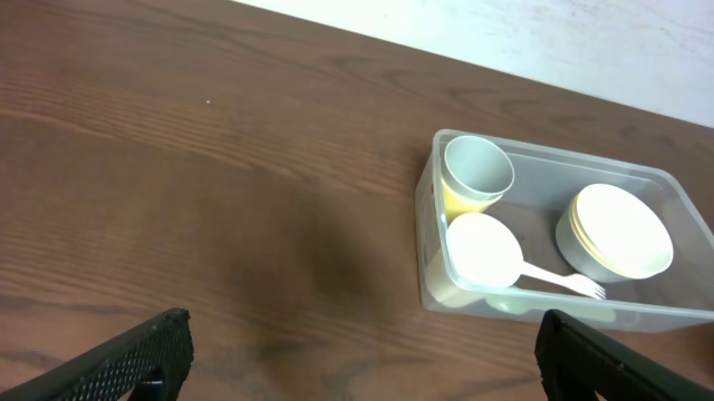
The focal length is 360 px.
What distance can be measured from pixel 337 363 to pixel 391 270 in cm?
11.5

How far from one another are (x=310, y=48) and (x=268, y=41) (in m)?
0.07

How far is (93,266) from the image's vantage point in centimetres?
34.1

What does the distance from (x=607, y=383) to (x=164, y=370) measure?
9.4 cm

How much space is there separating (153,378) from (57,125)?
47.3cm

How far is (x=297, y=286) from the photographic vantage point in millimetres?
372

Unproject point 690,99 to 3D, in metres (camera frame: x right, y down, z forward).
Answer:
(0.636, -0.202, 0.690)

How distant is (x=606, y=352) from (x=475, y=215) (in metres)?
0.29

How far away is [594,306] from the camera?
0.33 meters

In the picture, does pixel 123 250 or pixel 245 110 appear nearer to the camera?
pixel 123 250

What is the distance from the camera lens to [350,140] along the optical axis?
50.2 centimetres

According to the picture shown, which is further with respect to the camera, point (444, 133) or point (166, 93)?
point (166, 93)

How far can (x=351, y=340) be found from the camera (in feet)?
1.16

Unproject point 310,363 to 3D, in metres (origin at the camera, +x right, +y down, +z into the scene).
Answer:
(-0.045, 0.147, 0.335)

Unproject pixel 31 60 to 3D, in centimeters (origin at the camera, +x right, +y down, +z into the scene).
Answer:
(-42.2, -18.6, 46.3)

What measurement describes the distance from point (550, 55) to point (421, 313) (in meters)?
0.53

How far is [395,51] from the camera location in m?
0.64

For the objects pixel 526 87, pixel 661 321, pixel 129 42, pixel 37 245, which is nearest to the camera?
pixel 37 245

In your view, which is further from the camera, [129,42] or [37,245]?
[129,42]

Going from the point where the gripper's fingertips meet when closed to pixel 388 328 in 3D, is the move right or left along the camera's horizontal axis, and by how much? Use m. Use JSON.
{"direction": "right", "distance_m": 0.031}

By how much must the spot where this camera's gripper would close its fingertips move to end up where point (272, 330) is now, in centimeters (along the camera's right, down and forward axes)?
(-8.1, 8.6, 24.8)

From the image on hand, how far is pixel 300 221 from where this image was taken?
0.42 meters

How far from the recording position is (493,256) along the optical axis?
0.33 metres

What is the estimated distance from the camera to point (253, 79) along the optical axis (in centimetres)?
53.0

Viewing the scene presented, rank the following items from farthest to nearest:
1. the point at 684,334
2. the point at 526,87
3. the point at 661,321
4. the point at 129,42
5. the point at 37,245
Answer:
1. the point at 526,87
2. the point at 129,42
3. the point at 684,334
4. the point at 661,321
5. the point at 37,245

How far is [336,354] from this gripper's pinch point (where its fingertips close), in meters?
0.27

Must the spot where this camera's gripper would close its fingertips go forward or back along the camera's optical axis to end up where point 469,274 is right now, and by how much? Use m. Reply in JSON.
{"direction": "forward", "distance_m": 0.220}
